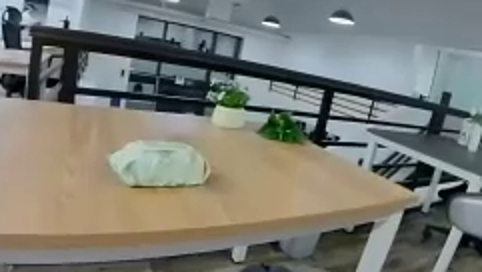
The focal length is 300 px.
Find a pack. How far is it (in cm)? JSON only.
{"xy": [161, 165], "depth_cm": 53.4}
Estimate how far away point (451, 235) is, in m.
1.420
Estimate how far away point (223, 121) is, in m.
1.137
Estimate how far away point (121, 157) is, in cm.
53.8
